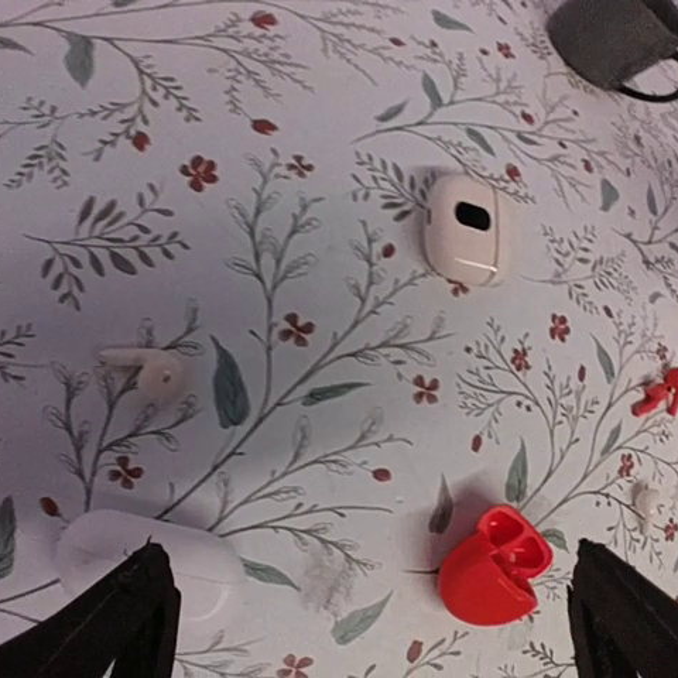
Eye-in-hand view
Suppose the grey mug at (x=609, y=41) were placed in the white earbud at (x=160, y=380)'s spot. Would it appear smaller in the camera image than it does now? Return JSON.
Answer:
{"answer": "no"}
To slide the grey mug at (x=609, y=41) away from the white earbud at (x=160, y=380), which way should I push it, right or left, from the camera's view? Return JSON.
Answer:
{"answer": "right"}
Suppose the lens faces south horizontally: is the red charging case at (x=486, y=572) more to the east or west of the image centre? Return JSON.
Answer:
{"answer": "west"}
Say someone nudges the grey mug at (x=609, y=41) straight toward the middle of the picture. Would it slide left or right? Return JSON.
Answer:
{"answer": "left"}
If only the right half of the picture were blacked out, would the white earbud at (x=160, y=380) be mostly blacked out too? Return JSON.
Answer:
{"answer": "no"}
